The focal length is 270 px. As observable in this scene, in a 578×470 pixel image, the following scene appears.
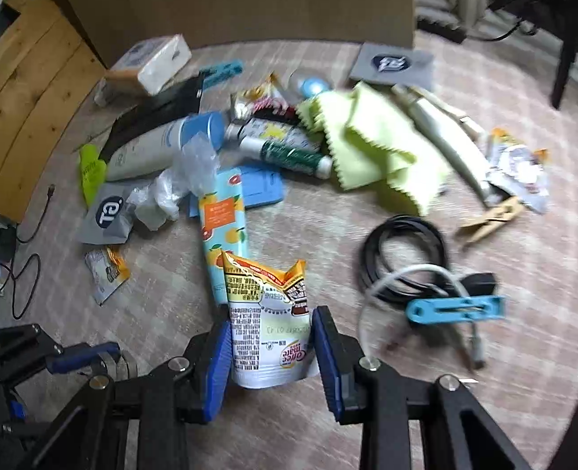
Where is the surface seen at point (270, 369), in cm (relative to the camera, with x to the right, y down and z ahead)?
(-0.6, 5.1, 9.6)

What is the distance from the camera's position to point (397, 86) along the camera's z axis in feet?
0.606

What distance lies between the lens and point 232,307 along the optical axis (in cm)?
9.4

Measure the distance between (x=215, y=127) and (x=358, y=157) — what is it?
115mm

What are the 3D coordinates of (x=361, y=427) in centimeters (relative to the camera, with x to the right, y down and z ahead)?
(4.5, 11.5, 13.1)

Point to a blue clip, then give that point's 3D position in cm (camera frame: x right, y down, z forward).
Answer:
(455, 309), at (8.4, 3.6, 11.5)

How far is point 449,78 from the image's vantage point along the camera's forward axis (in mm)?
188

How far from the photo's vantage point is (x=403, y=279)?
0.147m

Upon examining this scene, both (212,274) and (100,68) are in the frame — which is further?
(100,68)

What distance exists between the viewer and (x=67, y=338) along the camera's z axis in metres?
0.207

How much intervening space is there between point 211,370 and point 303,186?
5.65 inches

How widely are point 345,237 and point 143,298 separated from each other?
0.532 ft

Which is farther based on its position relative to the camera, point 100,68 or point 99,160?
point 100,68

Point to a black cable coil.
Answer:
(402,251)

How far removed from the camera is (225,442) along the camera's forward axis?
5.70 inches

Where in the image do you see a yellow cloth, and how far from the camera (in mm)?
[375, 144], 161 mm

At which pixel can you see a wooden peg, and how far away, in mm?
(491,220), 138 mm

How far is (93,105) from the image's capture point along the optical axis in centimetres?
34.2

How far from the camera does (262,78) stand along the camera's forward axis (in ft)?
0.781

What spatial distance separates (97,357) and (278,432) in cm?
12.9

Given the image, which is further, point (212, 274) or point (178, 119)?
point (178, 119)
